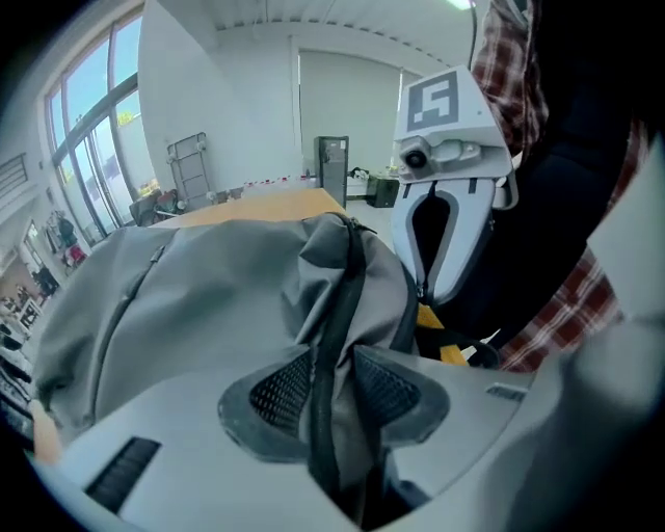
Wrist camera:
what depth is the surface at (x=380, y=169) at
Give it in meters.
Approximately 2.684 meters.
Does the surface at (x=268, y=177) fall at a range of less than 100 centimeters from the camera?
no
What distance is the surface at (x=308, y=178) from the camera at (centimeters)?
It's about 233.2 centimeters away.
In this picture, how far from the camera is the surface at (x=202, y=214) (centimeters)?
It's 49.2 centimeters away.
